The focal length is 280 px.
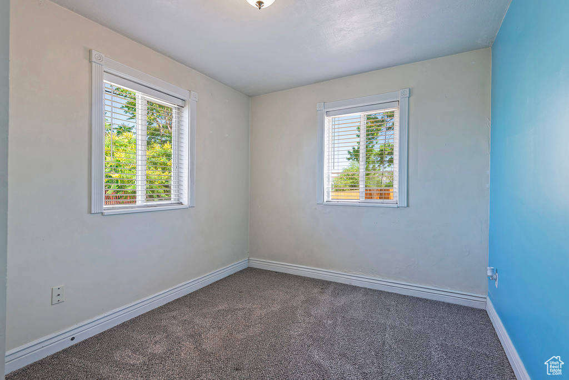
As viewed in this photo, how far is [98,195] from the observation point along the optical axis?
220cm

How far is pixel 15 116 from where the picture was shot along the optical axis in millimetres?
1755

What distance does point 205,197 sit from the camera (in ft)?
10.7

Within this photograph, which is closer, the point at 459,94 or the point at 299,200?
the point at 459,94

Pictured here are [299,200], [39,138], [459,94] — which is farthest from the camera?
[299,200]

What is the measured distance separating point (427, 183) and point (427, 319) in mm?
1292

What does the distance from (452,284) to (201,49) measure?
3.32 metres

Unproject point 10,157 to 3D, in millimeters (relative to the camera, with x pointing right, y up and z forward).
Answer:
(-1695, 203, 1731)

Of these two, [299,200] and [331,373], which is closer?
[331,373]

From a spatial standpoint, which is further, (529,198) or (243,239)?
(243,239)

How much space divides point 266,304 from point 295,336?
2.09 feet

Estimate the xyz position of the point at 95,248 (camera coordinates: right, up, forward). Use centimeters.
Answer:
(-148, -46, 219)

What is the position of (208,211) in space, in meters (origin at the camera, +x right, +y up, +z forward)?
(-0.89, -0.26, 3.29)

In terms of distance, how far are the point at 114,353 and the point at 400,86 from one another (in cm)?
345

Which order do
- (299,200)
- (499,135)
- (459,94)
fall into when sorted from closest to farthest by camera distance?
(499,135)
(459,94)
(299,200)

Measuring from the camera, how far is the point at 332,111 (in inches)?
134

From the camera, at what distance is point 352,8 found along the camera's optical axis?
204cm

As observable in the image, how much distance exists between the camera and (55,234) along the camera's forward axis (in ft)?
6.45

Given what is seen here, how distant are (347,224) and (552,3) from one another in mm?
2422

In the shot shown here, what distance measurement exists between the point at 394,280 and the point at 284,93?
2.64m

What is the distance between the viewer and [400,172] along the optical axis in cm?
298

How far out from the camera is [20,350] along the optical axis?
178 centimetres

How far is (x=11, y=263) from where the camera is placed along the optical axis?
1760 mm
